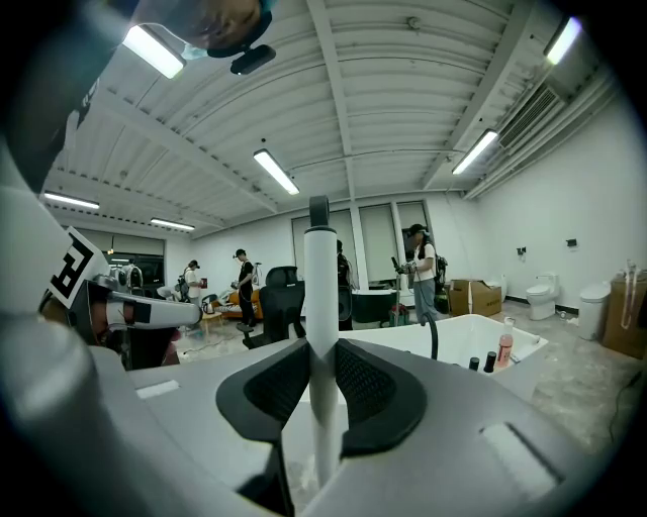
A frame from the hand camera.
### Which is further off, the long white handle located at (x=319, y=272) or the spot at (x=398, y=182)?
spot at (x=398, y=182)

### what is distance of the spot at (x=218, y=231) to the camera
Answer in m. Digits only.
4.15

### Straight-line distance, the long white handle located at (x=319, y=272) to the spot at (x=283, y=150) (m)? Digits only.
2.49

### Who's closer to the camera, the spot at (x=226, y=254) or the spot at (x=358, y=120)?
spot at (x=358, y=120)

